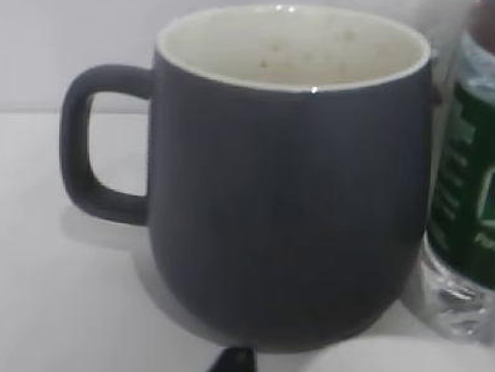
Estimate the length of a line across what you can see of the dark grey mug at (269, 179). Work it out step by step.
True size ≈ 12.1 cm
Edge pixels: (62, 179), (428, 179)
Size in pixels = 428 − 62 = 366 px
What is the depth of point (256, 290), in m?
0.171
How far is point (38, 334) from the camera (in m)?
0.190
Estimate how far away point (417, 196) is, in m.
0.180
